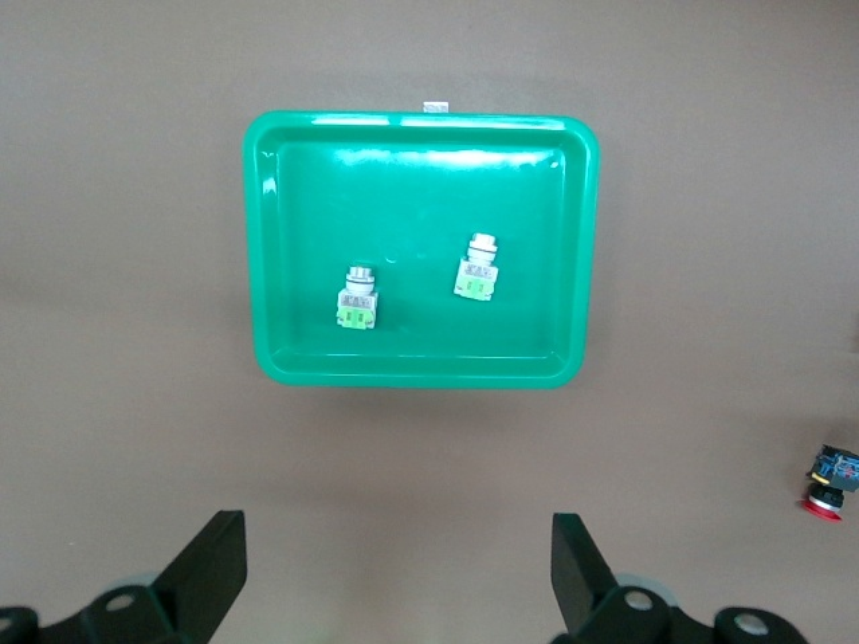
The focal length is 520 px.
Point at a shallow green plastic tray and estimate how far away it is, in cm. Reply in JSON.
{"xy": [389, 193], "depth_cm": 51.7}
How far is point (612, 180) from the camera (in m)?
0.515
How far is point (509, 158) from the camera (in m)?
0.509
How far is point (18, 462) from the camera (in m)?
0.579
